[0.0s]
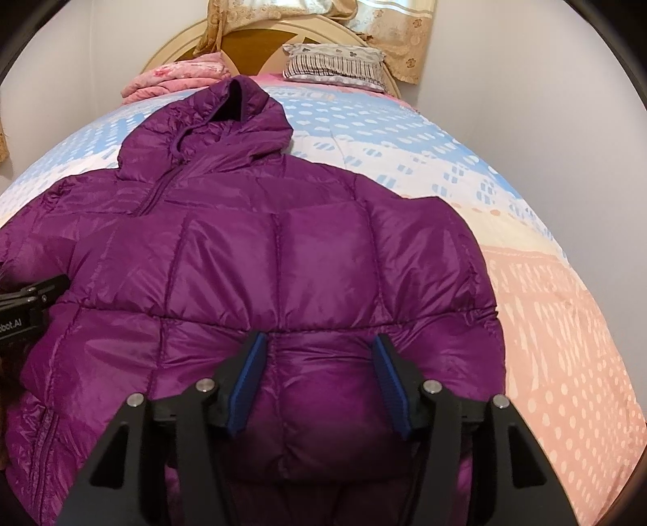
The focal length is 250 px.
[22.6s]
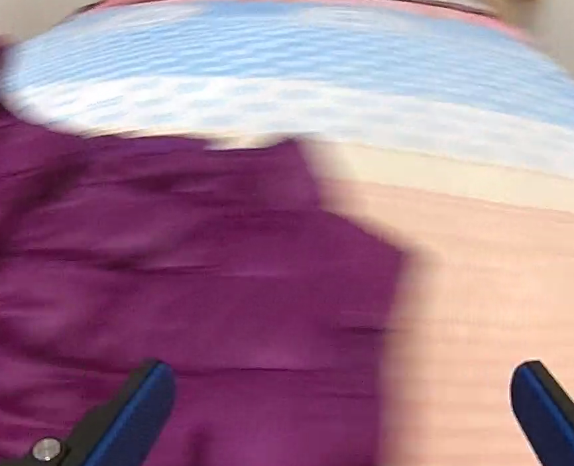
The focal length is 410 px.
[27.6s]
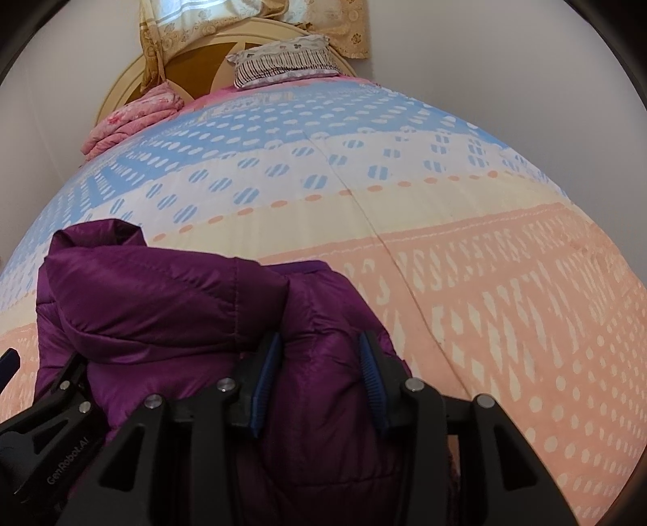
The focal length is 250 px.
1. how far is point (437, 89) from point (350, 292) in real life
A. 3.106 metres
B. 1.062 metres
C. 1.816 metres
C.
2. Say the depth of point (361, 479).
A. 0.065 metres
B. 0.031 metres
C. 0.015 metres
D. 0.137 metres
A.
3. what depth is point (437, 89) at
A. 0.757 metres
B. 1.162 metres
B.
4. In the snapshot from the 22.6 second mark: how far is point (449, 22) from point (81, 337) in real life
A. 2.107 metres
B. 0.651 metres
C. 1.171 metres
C.
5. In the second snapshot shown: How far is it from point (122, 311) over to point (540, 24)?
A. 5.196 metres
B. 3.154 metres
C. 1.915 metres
C.
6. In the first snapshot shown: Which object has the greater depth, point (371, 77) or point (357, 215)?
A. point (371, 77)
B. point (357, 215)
A.
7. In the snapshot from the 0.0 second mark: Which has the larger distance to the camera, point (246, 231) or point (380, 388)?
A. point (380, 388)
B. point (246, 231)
B.
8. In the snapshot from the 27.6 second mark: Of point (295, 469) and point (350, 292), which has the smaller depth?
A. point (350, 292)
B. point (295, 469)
B.
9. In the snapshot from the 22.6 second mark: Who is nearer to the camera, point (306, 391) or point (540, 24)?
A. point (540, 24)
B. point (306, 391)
B.
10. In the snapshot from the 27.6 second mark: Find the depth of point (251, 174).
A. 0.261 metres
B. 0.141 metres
A.
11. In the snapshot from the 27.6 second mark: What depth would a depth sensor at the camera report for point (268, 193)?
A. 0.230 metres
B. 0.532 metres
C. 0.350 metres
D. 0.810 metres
A.
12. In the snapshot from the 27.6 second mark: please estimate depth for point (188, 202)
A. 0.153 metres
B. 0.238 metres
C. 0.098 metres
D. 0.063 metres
B.
